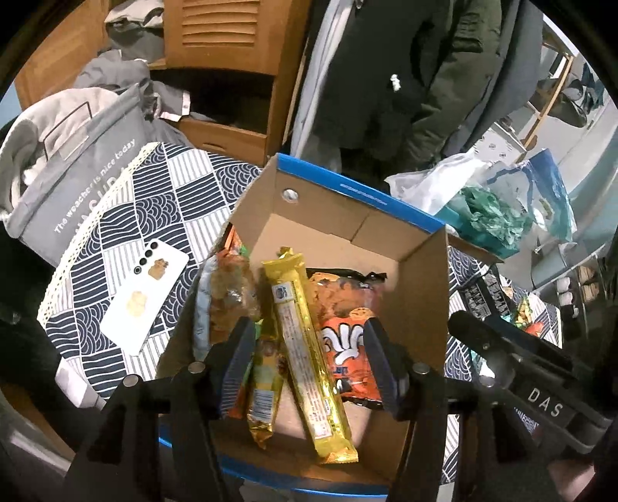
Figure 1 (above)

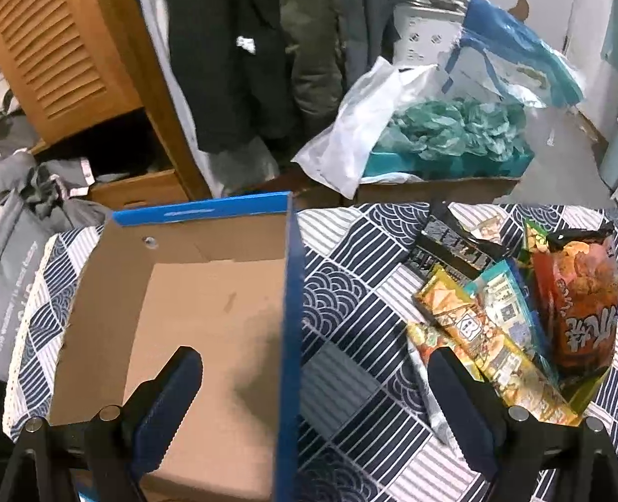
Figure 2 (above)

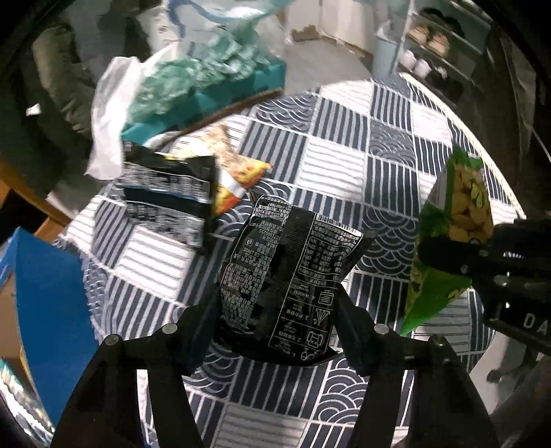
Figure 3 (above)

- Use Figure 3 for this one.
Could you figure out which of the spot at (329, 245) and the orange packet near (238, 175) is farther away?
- The orange packet near (238, 175), it's more distant.
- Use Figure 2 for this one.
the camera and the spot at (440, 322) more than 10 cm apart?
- Yes
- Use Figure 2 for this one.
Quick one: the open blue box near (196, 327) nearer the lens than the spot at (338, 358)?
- No
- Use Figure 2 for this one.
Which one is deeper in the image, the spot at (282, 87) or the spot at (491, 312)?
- the spot at (282, 87)
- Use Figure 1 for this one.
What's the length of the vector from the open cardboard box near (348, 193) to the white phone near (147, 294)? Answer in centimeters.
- roughly 28.8 cm
